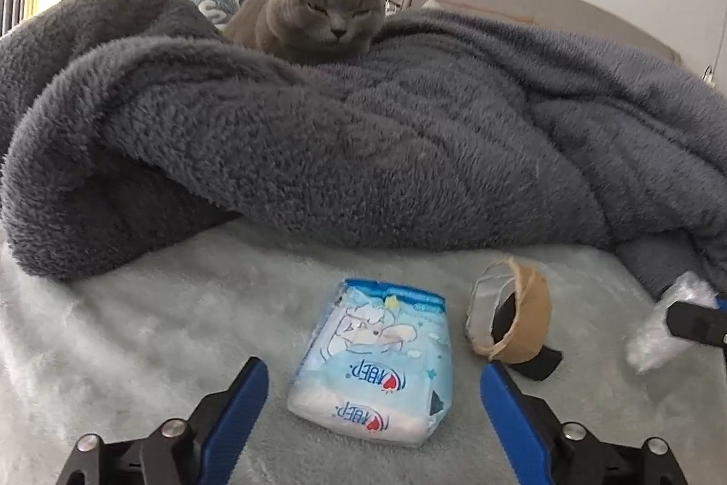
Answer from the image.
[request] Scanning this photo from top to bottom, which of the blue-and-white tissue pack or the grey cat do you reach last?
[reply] the blue-and-white tissue pack
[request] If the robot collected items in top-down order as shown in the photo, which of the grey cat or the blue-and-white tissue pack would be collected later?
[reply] the blue-and-white tissue pack
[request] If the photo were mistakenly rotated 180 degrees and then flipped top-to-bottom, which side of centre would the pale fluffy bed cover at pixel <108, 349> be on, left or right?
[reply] right
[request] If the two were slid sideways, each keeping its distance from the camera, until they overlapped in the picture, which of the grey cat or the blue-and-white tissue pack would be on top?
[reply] the blue-and-white tissue pack
